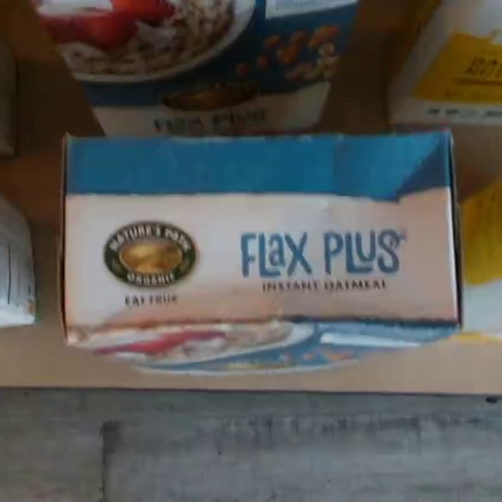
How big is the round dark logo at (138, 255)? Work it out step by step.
Real size ≈ 2.9 cm
Edge pixels: (104, 255), (196, 255)
Apparent size = 196 − 104 = 92 px
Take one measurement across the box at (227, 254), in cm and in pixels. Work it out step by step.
Real size ≈ 12.1 cm
Edge pixels: (64, 257), (453, 252)
Apparent size = √((453 − 64)² + (257 − 252)²) = 389 px
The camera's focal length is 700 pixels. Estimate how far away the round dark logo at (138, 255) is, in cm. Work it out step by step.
Distance = focal length × real size / apparent size = 700 × 2.9 / 92 = 22.1 cm
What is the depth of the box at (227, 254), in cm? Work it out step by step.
Distance = focal length × real size / apparent size = 700 × 12.1 / 389 = 21.8 cm
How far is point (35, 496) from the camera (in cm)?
48.4
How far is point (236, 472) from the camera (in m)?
0.483
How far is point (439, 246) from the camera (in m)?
0.220
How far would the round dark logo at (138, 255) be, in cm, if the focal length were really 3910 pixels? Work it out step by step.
Distance = focal length × real size / apparent size = 3910 × 2.9 / 92 = 123.2 cm
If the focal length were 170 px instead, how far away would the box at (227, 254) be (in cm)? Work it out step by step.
Distance = focal length × real size / apparent size = 170 × 12.1 / 389 = 5.3 cm
